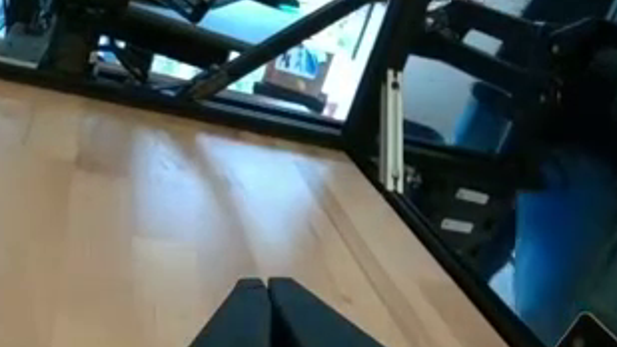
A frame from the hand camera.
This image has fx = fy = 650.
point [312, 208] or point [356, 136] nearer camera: point [312, 208]
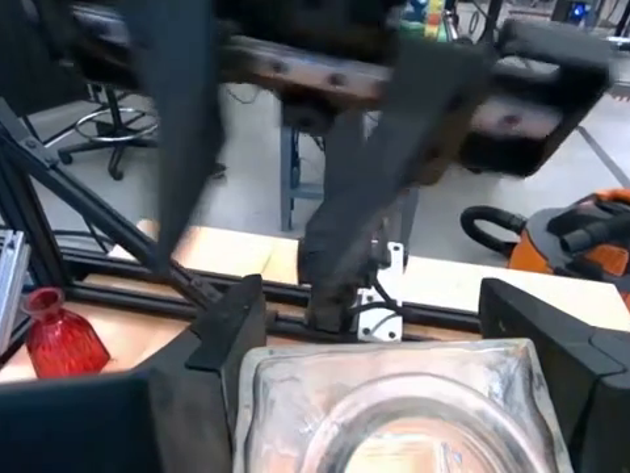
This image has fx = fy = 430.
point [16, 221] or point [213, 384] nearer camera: point [213, 384]
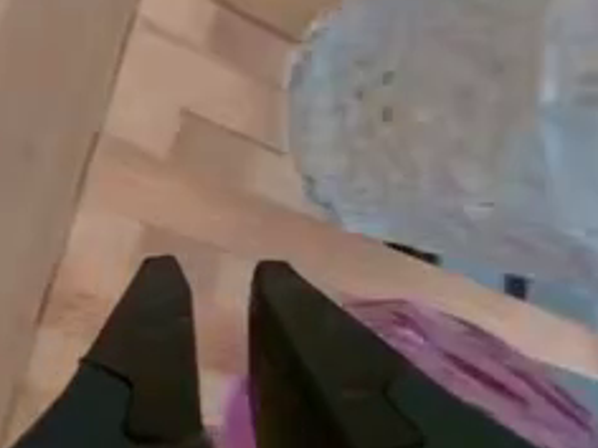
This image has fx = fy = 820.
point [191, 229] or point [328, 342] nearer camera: point [328, 342]
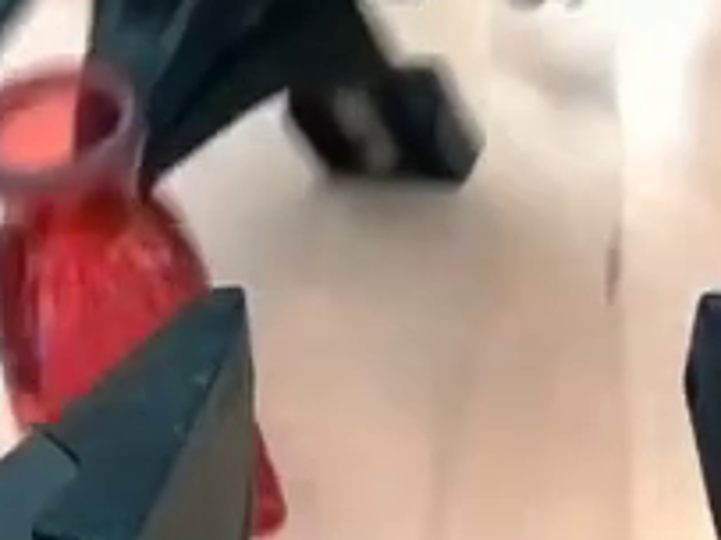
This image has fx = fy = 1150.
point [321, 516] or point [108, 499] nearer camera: point [108, 499]
